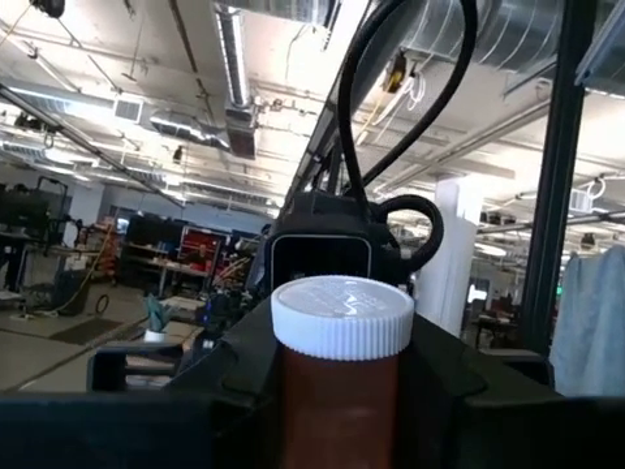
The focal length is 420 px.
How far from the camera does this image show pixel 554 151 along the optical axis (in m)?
0.621

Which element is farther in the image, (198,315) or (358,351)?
(198,315)

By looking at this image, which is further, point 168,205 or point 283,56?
point 168,205

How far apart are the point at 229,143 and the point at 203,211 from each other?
1.183m

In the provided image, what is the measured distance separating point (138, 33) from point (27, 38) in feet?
4.388

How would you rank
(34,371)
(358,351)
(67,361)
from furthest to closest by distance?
(67,361) > (34,371) > (358,351)

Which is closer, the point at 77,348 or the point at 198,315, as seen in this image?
the point at 198,315

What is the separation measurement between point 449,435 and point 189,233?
5994 millimetres

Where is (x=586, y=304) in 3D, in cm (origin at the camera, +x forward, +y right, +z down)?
(259.0, 165.7, 42.2)

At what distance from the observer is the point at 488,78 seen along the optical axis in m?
3.418

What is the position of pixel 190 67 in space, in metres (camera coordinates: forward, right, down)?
(4.182, -1.223, -1.676)

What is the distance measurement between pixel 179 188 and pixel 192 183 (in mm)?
216

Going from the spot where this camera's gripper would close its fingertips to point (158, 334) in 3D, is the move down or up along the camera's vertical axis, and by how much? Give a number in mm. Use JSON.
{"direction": "down", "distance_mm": 410}

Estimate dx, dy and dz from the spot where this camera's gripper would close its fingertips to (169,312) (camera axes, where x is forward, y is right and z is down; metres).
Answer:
(1.825, -0.671, 0.341)

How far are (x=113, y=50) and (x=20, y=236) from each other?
279.2 centimetres

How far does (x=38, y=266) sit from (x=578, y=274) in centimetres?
588.8

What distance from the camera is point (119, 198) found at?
5.967 metres

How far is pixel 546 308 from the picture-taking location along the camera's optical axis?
1.981 ft

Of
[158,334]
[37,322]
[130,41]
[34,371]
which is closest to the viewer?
[158,334]

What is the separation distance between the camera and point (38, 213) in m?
5.406

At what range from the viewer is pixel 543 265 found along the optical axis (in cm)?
61.0

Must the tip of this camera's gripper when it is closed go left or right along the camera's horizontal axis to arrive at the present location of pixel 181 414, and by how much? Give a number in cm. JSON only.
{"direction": "left", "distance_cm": 1.7}

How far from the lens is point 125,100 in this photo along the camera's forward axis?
5054mm

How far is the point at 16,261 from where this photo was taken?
5.194m

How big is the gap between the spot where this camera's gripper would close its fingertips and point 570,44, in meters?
0.717

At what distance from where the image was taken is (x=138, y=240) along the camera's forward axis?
5764mm

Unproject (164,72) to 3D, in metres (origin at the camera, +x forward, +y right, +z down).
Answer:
(4.381, -1.558, -1.706)
